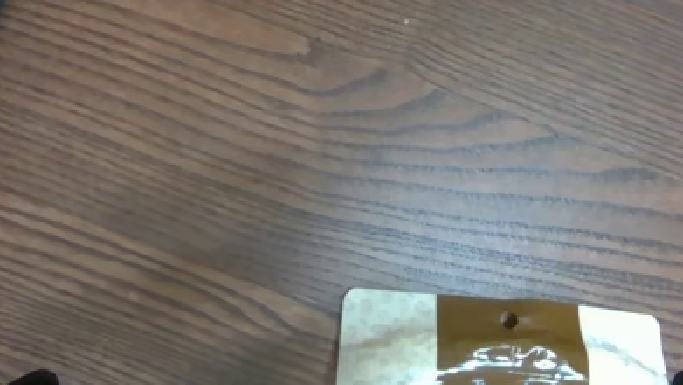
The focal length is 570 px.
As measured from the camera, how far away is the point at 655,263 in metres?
0.277

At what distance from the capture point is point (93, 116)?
0.906ft

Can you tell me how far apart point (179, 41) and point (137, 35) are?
0.068 ft

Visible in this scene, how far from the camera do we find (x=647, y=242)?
0.278 metres

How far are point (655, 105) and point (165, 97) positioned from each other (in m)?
0.248

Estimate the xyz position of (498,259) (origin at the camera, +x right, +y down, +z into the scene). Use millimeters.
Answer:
(77, 33, 274)

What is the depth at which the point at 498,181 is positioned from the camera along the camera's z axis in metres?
0.280

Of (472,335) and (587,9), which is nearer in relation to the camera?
(472,335)

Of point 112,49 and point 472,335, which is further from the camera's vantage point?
point 112,49

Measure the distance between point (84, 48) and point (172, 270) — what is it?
117 millimetres

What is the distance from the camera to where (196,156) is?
276 millimetres

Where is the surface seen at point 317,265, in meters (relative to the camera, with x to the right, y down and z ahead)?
(-0.012, 0.035, 0.271)

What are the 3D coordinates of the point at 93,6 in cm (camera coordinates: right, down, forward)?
(-12.3, -9.2, 28.4)

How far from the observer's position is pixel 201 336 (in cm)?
26.4

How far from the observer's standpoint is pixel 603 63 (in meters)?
0.290

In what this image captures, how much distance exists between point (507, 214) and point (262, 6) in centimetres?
16.0

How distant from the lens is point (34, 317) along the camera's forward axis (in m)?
0.263

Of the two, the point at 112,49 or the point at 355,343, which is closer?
the point at 355,343

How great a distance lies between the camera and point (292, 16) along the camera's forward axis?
0.941ft

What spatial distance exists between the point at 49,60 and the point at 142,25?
0.048m

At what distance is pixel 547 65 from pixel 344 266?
0.145 m
